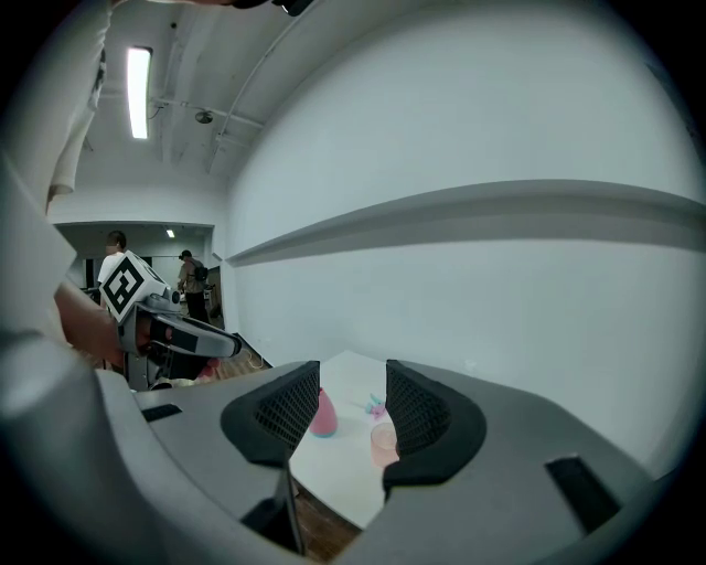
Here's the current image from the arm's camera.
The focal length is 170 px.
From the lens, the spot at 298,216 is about 101 cm away.
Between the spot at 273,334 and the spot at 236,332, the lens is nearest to the spot at 273,334.
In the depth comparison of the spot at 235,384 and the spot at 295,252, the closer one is the spot at 235,384.
